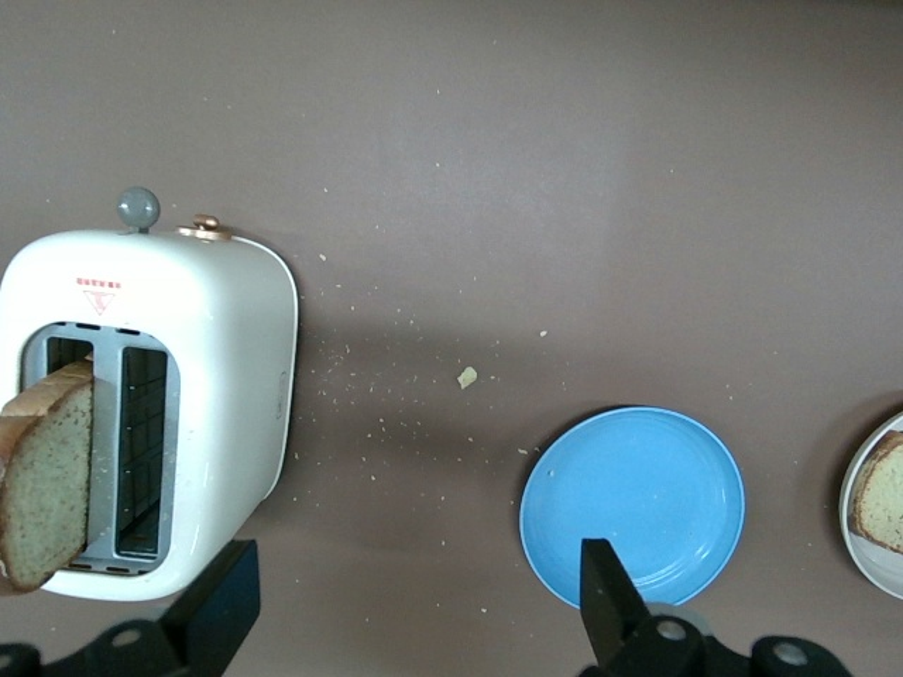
The distance from the camera to the toaster located at (148,409) comes out to 13.5 in.
The end effector points straight at the toaster located at (148,409) after shifting 7.3 in left and 0.2 in up.
